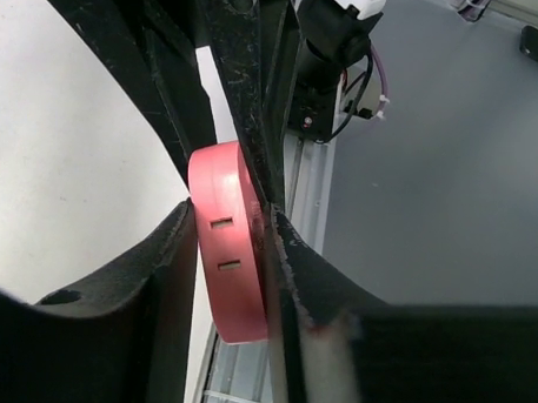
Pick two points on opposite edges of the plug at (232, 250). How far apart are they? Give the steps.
Physical size ≈ 6.0 cm
Opposite edges: (215, 146), (248, 342)
Size in pixels = √((248 - 215)² + (342 - 146)²) = 199 px
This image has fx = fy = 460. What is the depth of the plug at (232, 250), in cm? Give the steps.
Depth = focal length × physical size / size in pixels = 460 × 6.0 / 199 = 13.9 cm
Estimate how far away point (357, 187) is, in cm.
56.2
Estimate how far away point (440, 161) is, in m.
0.615
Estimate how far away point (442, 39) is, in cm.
74.3
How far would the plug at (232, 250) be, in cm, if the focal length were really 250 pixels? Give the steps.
Depth = focal length × physical size / size in pixels = 250 × 6.0 / 199 = 7.5 cm
